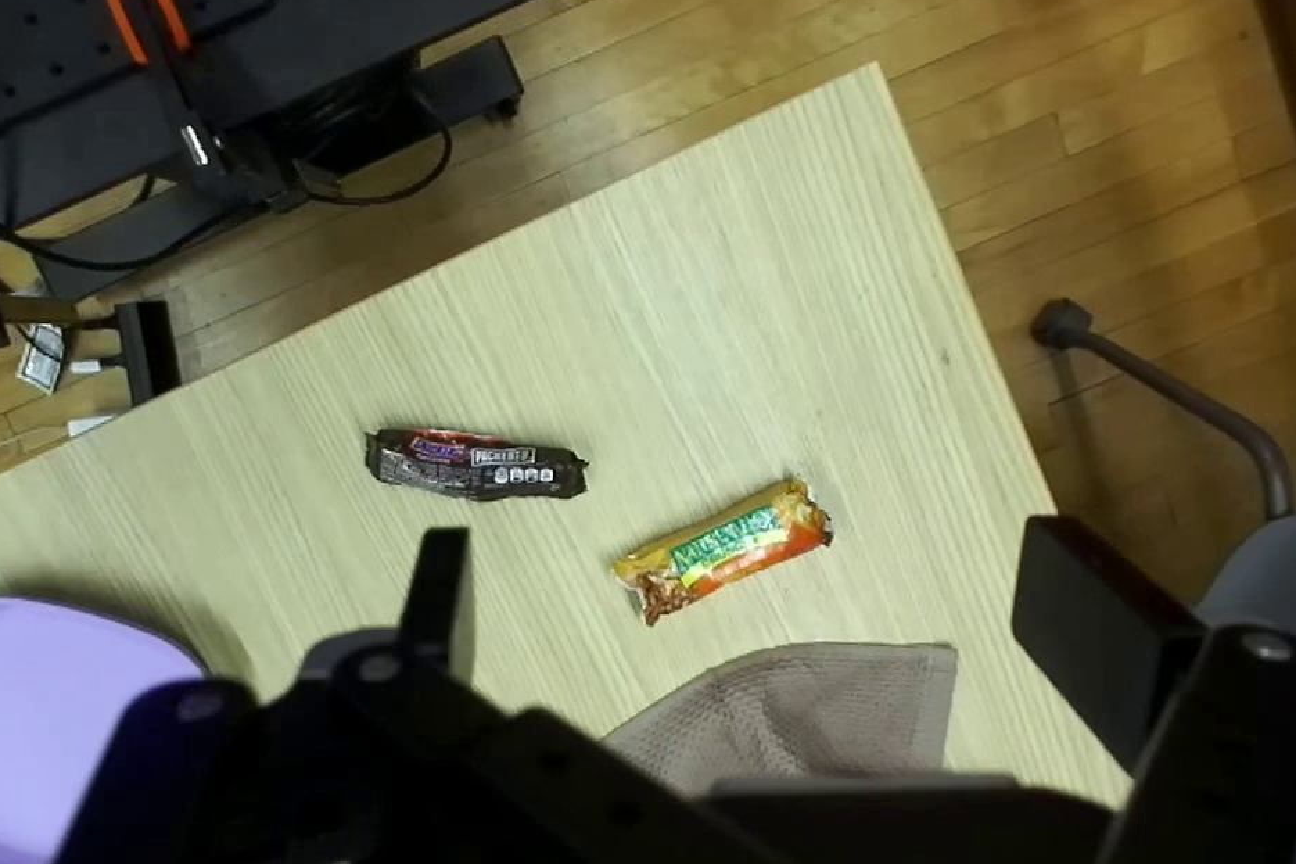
To fit around the Nature Valley bar at (727, 552), the fingers should spread 0.040 meters.
Measured point to point, the dark brown snack bar at (477, 463) and the taupe towel at (851, 706) are 0.281 meters apart.
Measured point to point, the light wood table at (714, 278) and the Nature Valley bar at (727, 552) are 0.161 meters apart.
The depth of the Nature Valley bar at (727, 552) is 0.592 meters.
At full length, the Nature Valley bar at (727, 552) measures close to 0.121 meters.
